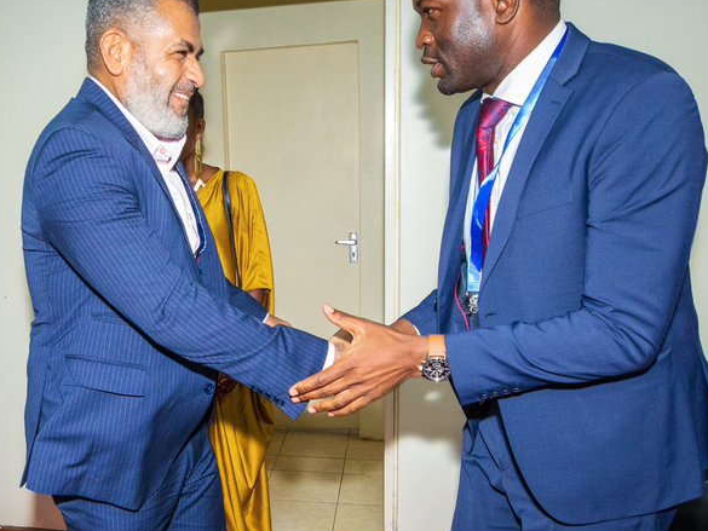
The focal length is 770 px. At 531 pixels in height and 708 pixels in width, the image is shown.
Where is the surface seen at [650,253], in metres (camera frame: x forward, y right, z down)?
(1.44, 0.49, -0.01)

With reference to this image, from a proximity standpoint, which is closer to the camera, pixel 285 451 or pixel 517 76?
pixel 517 76

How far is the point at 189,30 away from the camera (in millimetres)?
1598

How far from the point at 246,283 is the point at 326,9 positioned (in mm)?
2197

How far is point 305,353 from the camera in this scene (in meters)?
1.58

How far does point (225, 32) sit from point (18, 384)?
2359 mm

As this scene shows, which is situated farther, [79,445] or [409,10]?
[409,10]

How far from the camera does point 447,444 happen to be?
291cm

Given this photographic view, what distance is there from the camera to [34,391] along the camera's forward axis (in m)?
1.52

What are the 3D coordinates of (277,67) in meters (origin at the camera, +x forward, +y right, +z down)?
(4.39, -0.44, -1.08)

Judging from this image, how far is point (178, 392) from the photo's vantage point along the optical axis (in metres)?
1.54

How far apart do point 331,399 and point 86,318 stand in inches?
20.6

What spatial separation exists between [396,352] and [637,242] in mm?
457

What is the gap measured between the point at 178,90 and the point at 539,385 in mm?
917

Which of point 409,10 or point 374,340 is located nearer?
point 374,340

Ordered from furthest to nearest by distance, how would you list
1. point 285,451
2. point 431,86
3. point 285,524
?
point 285,451 > point 285,524 > point 431,86

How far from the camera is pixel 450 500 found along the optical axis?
2.91 metres

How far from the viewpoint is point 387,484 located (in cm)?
295

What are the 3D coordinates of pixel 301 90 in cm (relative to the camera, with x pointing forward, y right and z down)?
(439, -31, -95)

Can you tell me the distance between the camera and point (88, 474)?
146cm

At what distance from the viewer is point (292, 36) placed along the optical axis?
437cm

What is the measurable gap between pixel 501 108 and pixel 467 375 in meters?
0.56

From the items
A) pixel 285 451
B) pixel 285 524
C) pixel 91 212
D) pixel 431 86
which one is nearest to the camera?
pixel 91 212
